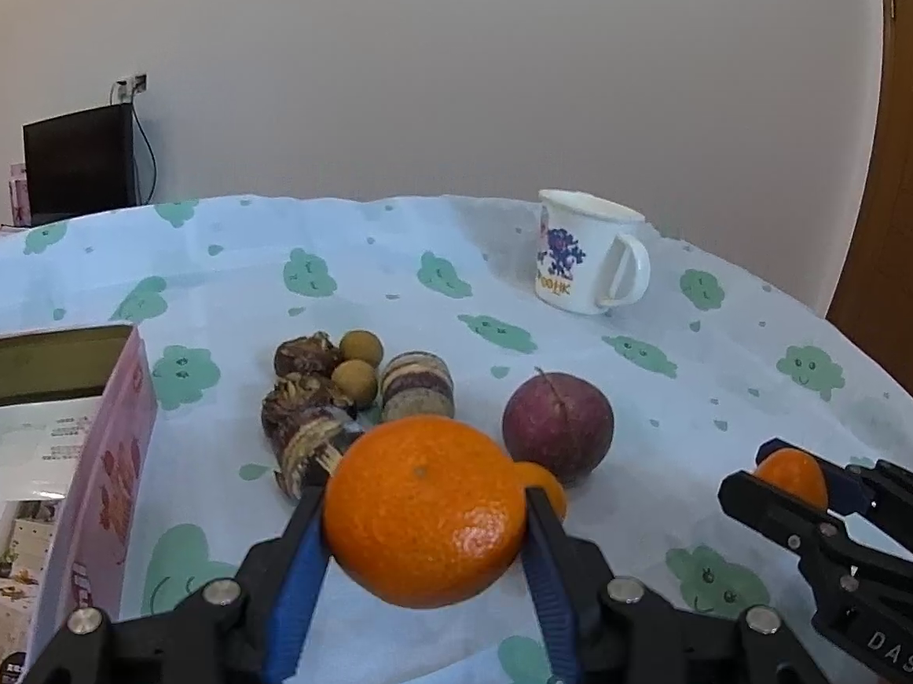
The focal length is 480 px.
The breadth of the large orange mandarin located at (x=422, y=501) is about 1.7 inches.
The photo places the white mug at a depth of 14.8 inches.
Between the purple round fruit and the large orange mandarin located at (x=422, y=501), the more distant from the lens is the purple round fruit.
